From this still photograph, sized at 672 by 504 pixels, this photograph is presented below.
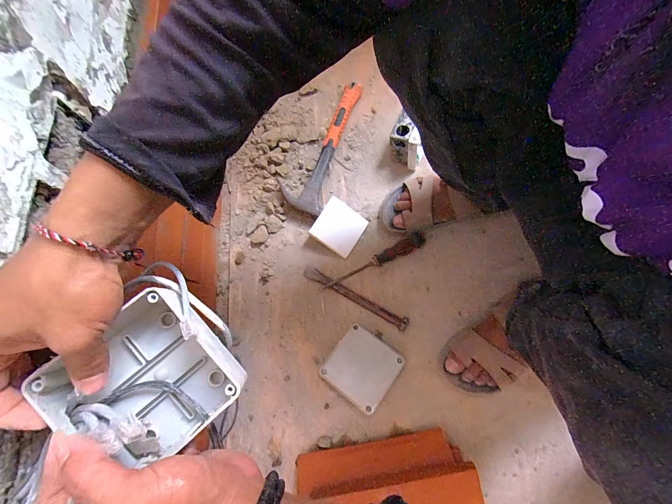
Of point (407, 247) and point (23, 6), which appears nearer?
point (23, 6)

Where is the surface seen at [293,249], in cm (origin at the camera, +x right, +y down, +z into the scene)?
(-8.2, -0.4, 57.2)

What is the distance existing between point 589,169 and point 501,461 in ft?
1.562

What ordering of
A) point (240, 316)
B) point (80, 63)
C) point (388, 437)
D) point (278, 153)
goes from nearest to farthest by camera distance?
point (80, 63) < point (388, 437) < point (240, 316) < point (278, 153)

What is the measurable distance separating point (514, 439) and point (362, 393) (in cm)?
26.6

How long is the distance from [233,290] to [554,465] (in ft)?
2.002

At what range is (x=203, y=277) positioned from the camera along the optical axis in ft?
1.840

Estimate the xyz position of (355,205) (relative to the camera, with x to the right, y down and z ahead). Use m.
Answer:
(0.039, -0.093, 0.595)

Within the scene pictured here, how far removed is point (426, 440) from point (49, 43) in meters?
0.661

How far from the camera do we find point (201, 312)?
0.260 meters

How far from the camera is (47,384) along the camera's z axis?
0.204 meters

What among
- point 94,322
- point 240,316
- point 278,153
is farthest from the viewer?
point 278,153

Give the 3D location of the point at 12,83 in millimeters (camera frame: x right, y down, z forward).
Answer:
(-269, -141, 248)

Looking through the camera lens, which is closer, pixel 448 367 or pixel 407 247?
pixel 448 367

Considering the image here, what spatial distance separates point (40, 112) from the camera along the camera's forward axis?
0.885ft

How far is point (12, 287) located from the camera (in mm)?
161

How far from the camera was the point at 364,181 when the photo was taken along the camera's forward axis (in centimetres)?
61.2

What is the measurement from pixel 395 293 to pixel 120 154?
1.515 ft

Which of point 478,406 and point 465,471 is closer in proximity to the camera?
point 465,471

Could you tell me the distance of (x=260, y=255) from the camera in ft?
1.853

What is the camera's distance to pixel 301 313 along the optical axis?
54.9 cm

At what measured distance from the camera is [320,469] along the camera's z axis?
0.441m

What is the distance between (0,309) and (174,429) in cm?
15.0
